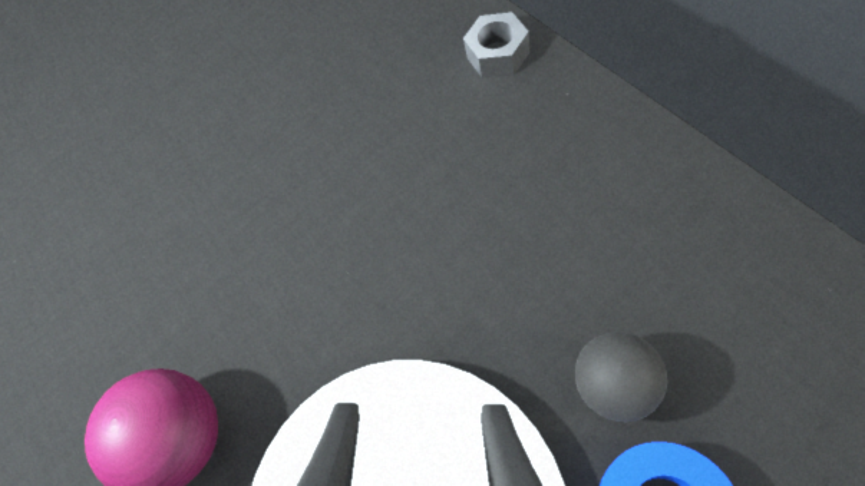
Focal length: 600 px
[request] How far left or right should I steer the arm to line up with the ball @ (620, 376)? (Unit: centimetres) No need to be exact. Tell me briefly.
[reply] Approximately 9cm right.
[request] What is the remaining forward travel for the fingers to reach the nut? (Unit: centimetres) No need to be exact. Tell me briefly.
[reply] Looks like 32cm.
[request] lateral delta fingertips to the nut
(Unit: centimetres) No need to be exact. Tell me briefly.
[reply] Around 5cm right.
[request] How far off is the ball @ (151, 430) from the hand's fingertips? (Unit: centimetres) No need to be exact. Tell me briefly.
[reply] About 21cm from the ball @ (151, 430).
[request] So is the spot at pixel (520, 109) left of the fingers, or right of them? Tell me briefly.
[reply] Looks like right.
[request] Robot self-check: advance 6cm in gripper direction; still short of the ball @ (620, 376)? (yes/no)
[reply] Yes.
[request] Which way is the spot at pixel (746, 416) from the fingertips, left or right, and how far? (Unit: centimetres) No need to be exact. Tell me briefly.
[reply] For the spot at pixel (746, 416): 16cm right.
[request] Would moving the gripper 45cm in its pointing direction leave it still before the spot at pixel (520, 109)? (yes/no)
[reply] No.
